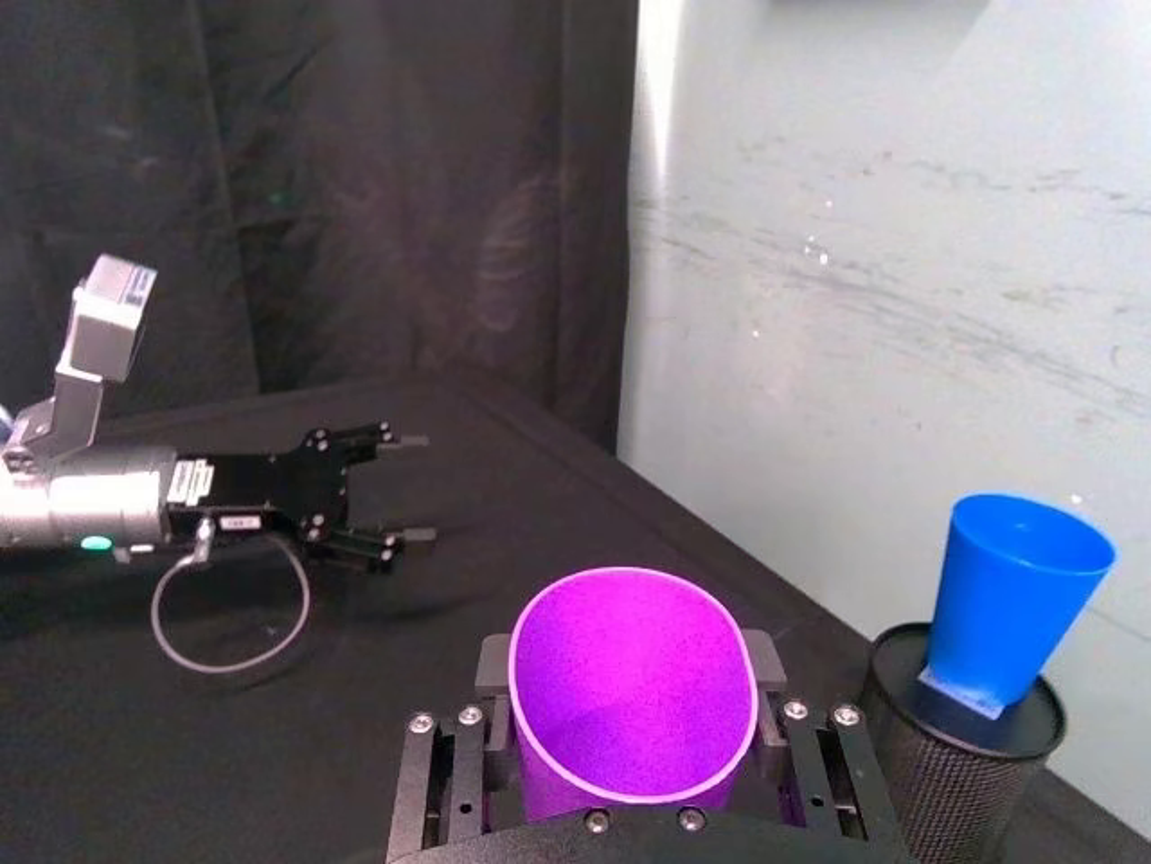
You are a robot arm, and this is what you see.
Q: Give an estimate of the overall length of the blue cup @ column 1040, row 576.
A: About 9.9 cm
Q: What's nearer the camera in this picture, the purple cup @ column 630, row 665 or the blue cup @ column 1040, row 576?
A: The purple cup
